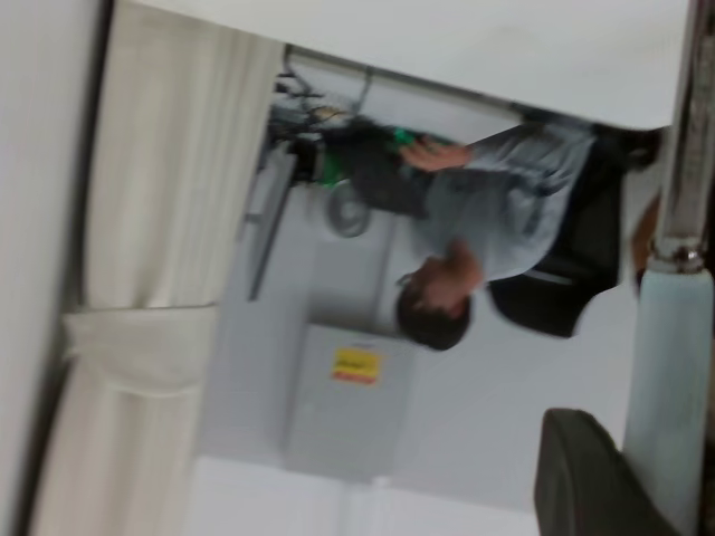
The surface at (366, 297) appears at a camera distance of 344.0 cm.
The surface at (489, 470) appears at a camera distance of 351.4 cm.
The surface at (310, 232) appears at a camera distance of 337.8 cm.
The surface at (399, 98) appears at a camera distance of 128.9 cm.
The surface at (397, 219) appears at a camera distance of 335.7 cm.
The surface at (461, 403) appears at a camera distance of 345.8 cm.
